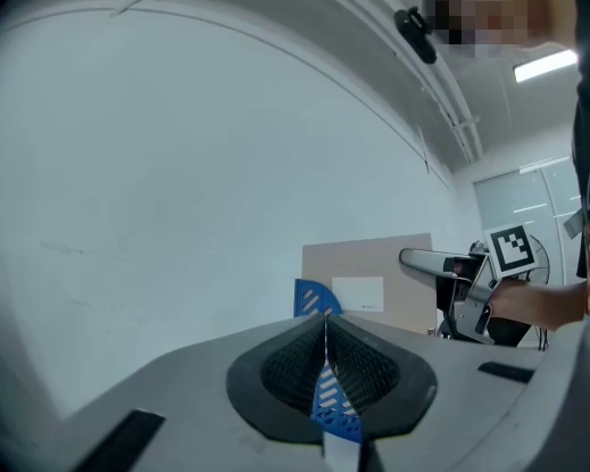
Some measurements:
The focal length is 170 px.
How far away does the surface at (450, 286) sit from the point where this was shot? A rough figure will do.
Answer:
0.18m.
How far away does the surface at (376, 102) sit from the point where this was shot? A rough figure will do.
Answer:
1.04m.
How far away does the surface at (307, 233) sit from the point where this was shot? A rough figure will do.
Answer:
0.56m.
How far away does the surface at (331, 97) sit from the point where this was shot? A rough figure will do.
Answer:
0.73m.
How far away does the surface at (397, 138) sit from the point where this was shot? A rough figure will do.
Answer:
1.01m.
How far away does the surface at (416, 124) sit from the point where this was shot? A rough figure will do.
Answer:
1.40m.
